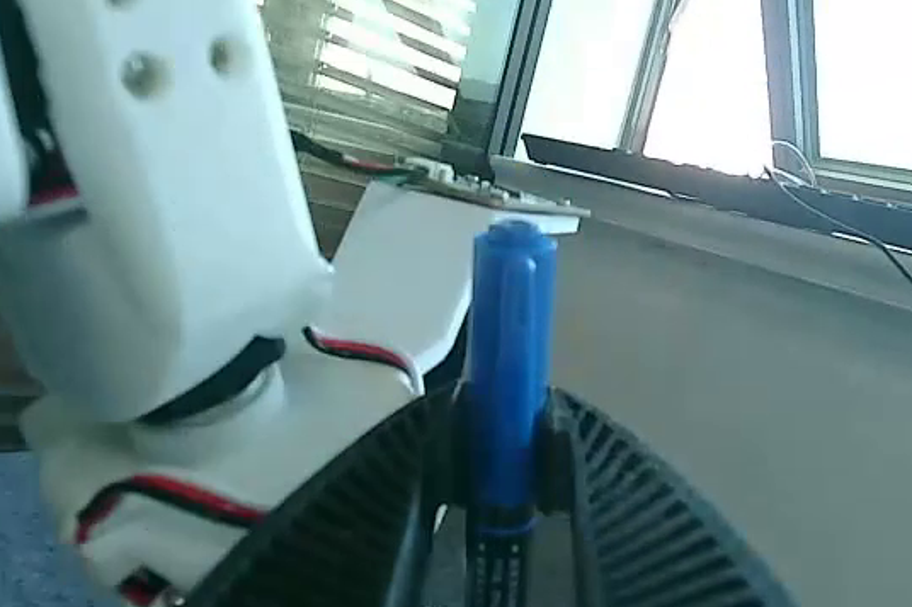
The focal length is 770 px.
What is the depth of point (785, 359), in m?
0.529
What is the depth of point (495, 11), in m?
0.784
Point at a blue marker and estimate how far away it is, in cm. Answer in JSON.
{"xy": [516, 254], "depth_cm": 11.4}
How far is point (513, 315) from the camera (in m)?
0.116
